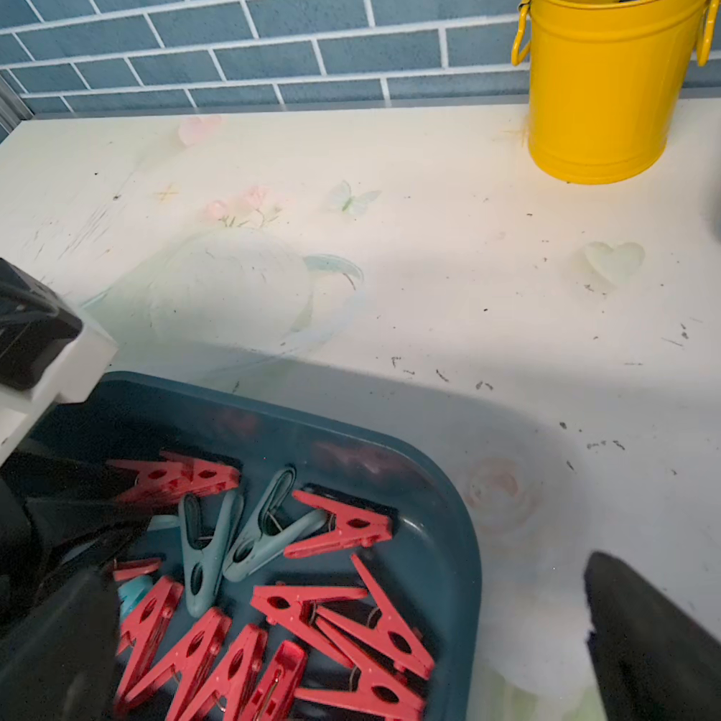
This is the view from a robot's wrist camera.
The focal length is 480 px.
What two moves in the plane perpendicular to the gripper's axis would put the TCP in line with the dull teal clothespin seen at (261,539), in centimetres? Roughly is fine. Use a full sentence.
The alignment correction needed for the dull teal clothespin seen at (261,539) in the gripper's frame is 4 cm left and 13 cm down.
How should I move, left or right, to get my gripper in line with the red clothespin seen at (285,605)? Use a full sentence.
In this image, the red clothespin seen at (285,605) sits on the gripper's left.
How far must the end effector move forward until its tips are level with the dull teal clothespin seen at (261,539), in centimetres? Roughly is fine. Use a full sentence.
Depth-wise, along the approach, the dull teal clothespin seen at (261,539) lies in front of the fingers by 11 cm.
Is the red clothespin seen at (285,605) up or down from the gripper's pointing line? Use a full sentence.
In the end effector's frame, the vertical direction toward the red clothespin seen at (285,605) is down.
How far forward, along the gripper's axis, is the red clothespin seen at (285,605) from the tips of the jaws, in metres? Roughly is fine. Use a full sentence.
The forward distance from the fingertips along the gripper's axis to the red clothespin seen at (285,605) is 0.09 m.
